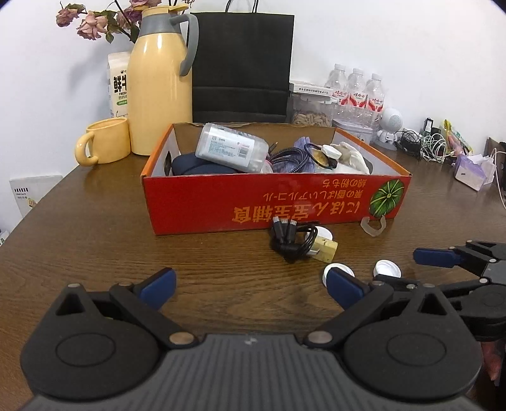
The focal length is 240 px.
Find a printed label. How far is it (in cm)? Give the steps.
Location: (231, 147)
Edge pixels: (207, 139), (251, 153)
Apparent size = √((251 - 207)² + (153 - 139)²) = 46 px
True size ≈ 5.6 cm
Depth = focal length × true size / apparent size = 240 × 5.6 / 46 = 29.2 cm
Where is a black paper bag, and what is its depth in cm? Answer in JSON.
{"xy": [241, 64], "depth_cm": 48.3}
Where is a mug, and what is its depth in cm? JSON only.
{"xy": [106, 139], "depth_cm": 38.5}
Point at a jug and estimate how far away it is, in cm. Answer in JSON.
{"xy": [158, 87], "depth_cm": 37.1}
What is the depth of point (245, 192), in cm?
23.0
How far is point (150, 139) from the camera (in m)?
0.420
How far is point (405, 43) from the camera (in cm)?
50.6
